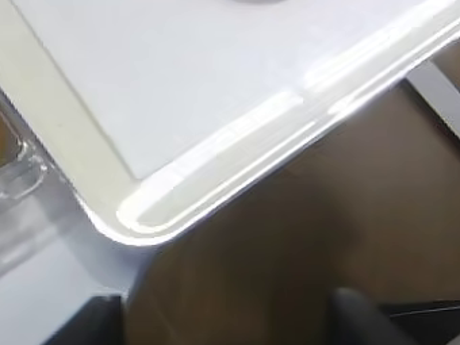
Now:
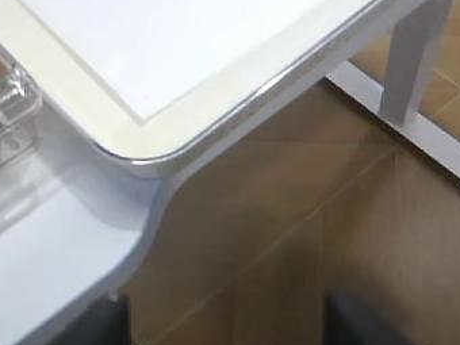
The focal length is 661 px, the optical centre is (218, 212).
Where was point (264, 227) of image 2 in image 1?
hidden
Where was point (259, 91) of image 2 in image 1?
[250, 175]
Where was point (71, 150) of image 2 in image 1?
[67, 197]
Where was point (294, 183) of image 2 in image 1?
hidden
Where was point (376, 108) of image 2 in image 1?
hidden
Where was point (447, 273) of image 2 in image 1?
[401, 199]
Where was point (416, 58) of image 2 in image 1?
out of view
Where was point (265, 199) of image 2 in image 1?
hidden
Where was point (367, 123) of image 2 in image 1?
hidden
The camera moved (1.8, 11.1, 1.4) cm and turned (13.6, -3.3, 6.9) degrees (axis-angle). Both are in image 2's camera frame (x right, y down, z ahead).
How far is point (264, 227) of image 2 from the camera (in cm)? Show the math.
Same point in image 1: hidden, so can't triangulate
Depth ≈ 125.6 cm
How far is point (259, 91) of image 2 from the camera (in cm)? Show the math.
Same point in image 1: (250, 175)
Lens distortion: small
With the camera's turn undone = (250, 175) rotated by (-13.6, 3.3, -6.9) degrees = (294, 327)
Shift in y = 327 - 91 = 236 px
Pixels from centre = 327 - 212 = 115 px
Depth = (focal length * move down - pixels from centre * move ahead) / shift = (661 * 11.1 - 115 * 1.4) / 236 = (7337.1 - 161) / 236 = 7176.1 / 236 = 30.4 cm
